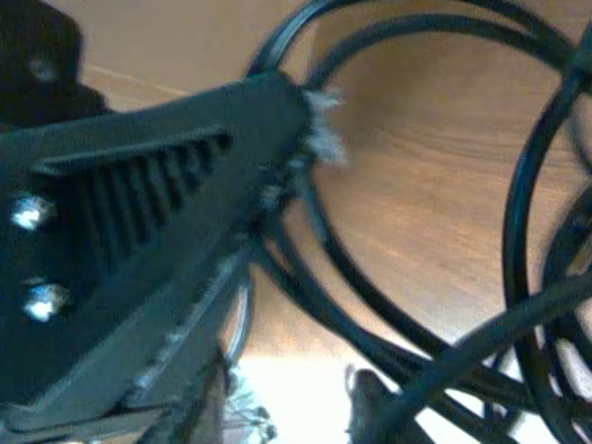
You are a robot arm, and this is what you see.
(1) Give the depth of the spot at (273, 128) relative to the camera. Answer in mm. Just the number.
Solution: 95
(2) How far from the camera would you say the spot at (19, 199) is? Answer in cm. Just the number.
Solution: 11.1
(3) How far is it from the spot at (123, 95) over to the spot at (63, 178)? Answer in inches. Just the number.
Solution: 24.2
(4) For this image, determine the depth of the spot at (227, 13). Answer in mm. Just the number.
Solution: 715
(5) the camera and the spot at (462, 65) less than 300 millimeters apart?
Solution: no
